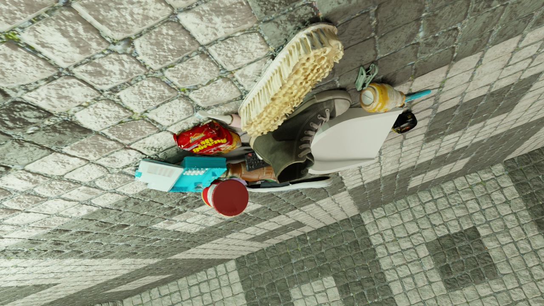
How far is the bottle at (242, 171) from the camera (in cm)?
98.5
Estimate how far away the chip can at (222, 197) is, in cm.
99.2
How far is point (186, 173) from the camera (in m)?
0.878
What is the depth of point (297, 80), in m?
0.640
